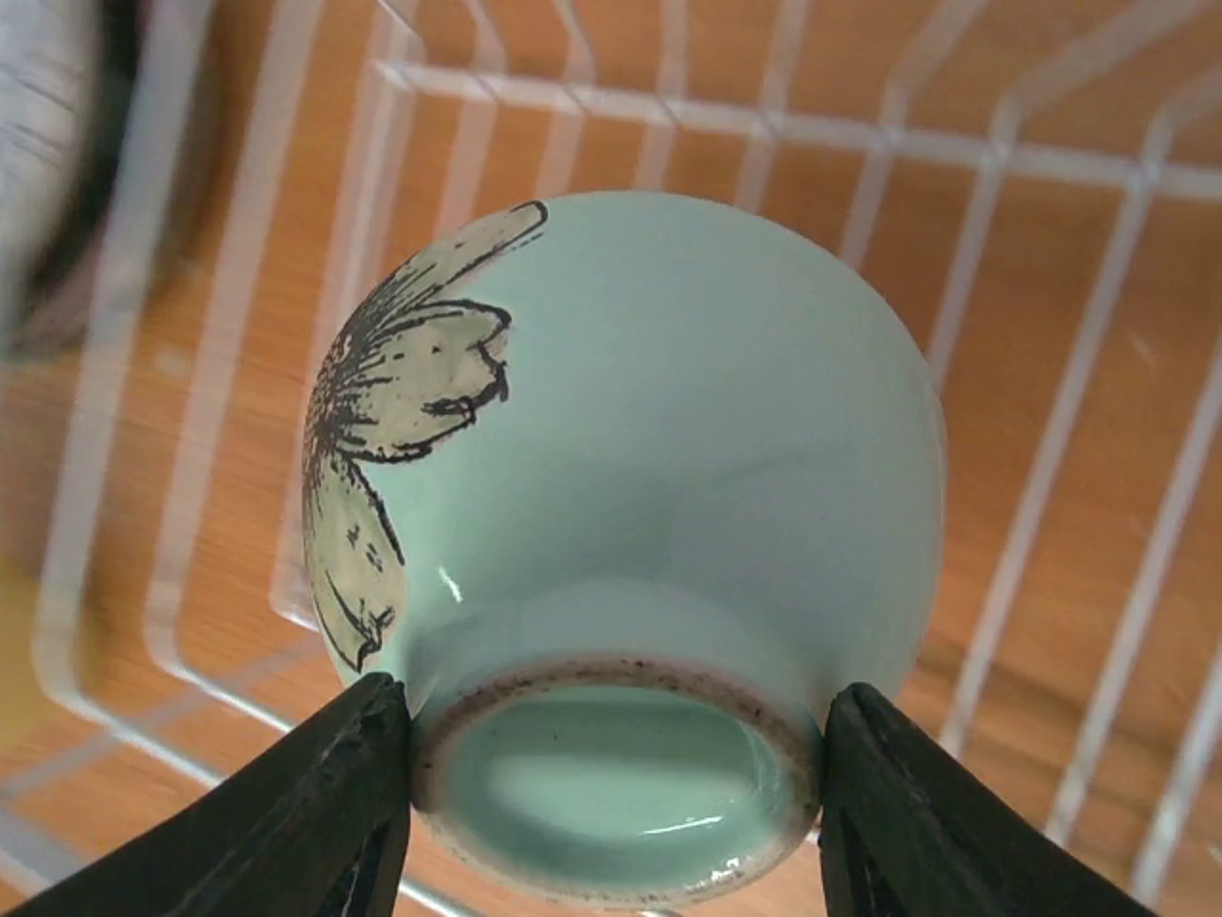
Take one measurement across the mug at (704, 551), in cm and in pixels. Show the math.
True size ≈ 9.3 cm
Opposite edges: (306, 551), (940, 551)
Size in pixels = 940 - 306 = 634 px
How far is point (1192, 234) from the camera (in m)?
0.19
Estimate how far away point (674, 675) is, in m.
0.08
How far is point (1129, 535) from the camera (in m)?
0.19
